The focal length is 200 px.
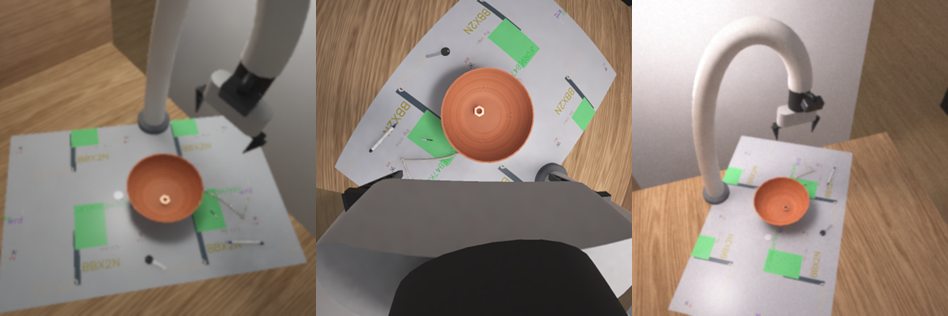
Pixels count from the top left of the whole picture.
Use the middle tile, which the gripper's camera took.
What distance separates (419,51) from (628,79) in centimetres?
60.8

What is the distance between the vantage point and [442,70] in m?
0.38

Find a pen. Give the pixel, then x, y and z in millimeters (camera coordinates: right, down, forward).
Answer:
(382,138), at (-188, -40, 380)

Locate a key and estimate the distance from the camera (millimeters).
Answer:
(442, 52), 367 millimeters

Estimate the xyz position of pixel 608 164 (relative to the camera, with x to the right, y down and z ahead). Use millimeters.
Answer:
(407, 21, 510)

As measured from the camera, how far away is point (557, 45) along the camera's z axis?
407mm

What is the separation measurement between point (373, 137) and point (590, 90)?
54.0cm

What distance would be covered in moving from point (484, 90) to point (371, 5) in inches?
13.01

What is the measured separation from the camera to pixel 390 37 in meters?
0.34

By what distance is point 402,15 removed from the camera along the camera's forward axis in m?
0.33

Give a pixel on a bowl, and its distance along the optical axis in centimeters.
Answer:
(497,119), 41.7 centimeters

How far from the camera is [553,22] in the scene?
39.2 cm

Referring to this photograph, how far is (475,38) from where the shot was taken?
0.38m

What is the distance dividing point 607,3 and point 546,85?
1.370 ft

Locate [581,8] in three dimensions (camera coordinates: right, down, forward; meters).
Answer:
(0.304, -0.417, 0.393)

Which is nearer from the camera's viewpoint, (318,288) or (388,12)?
(388,12)

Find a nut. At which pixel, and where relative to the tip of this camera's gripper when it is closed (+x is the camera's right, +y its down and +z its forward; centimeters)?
(482, 111), offset (1.4, -10.6, 26.2)

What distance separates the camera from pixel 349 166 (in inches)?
15.13

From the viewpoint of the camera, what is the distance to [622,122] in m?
0.49
